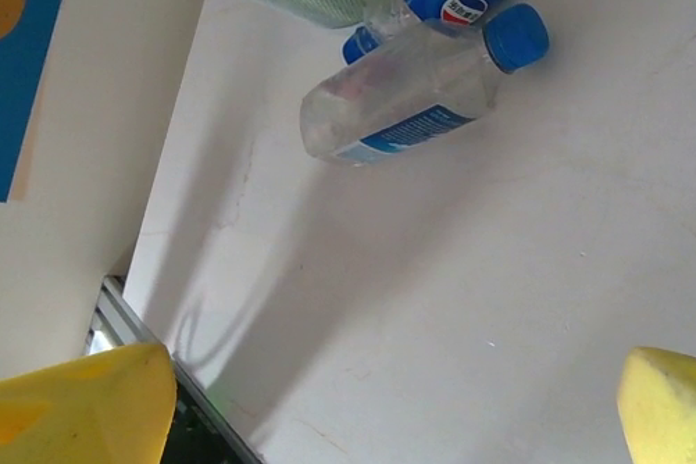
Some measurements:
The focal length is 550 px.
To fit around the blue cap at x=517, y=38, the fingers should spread 2.9 centimeters.
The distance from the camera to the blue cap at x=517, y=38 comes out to 27.1 centimeters.
